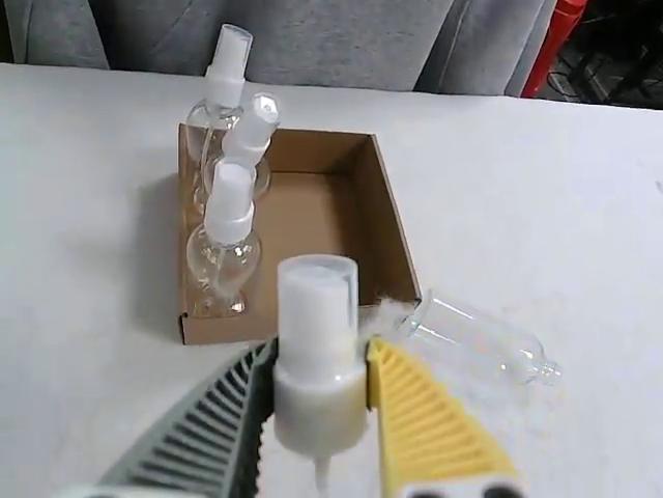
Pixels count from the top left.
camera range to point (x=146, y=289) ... 32.1cm
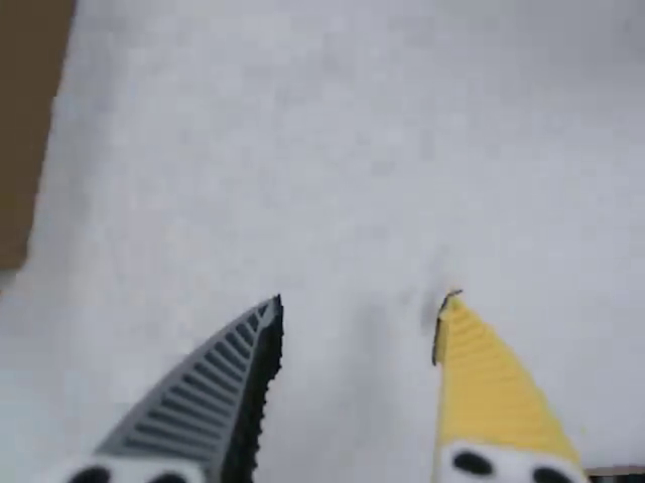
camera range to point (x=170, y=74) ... 19.4cm
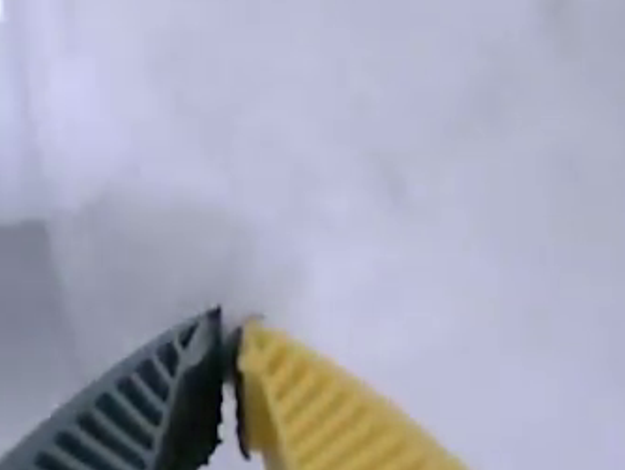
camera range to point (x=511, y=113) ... 12.1cm
